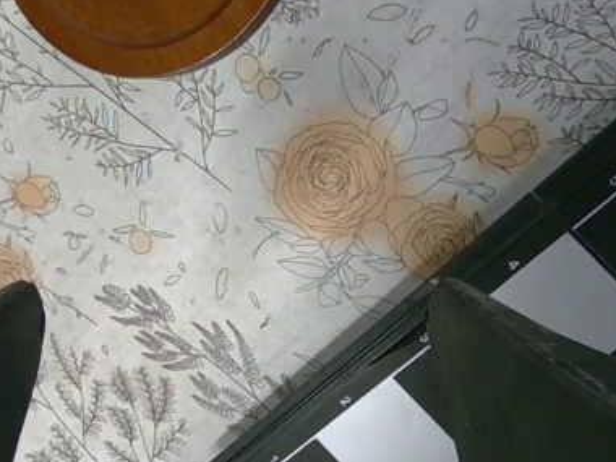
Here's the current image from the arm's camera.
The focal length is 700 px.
the surface at column 47, row 77 depth (from camera): 253 millimetres
camera depth of the surface at column 232, row 401: 270 millimetres
distance to the surface at column 540, row 175 minus distance to the surface at column 498, row 415: 117 millimetres
the surface at column 464, row 23 z distance from camera: 224 millimetres
